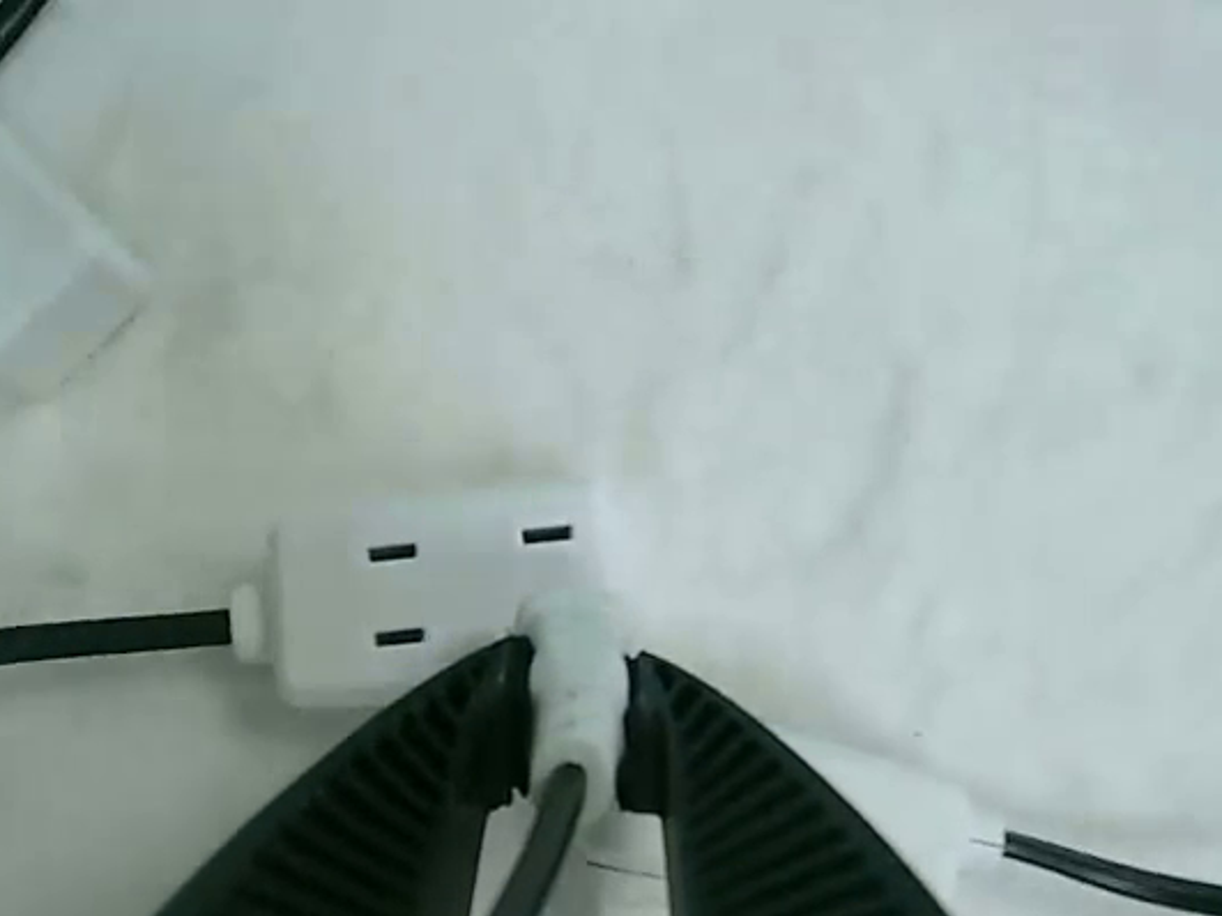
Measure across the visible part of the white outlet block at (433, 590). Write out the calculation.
Real span ≈ 5.7 cm
Edge pixels: (230, 631), (591, 559)
Span in the image = √((591 - 230)² + (631 - 559)²) = 368 px
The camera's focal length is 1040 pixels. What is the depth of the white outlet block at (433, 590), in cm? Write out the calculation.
Distance from the camera = focal length · real span / span in the image = 1040 · 5.7 / 368 = 16.1 cm
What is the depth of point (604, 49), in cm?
18.0
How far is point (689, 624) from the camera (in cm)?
16.3
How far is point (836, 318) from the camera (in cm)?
17.0
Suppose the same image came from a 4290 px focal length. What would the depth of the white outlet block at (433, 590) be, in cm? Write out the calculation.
Distance from the camera = focal length · real span / span in the image = 4290 · 5.7 / 368 = 66.4 cm
